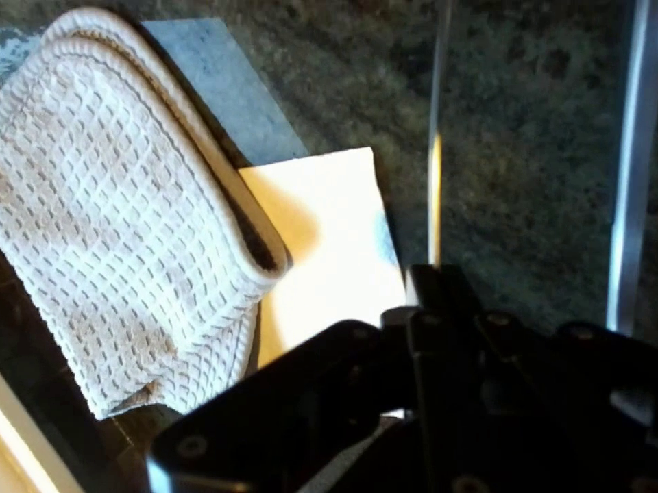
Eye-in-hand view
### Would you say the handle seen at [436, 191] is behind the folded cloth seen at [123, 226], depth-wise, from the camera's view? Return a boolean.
False

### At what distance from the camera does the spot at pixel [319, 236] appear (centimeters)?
27.7 centimeters.

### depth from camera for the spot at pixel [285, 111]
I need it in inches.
10.2 inches.

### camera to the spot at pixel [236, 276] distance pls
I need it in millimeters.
276 millimeters.

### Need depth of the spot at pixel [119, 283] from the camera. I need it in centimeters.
35.2 centimeters.

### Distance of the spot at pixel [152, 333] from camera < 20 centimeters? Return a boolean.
False

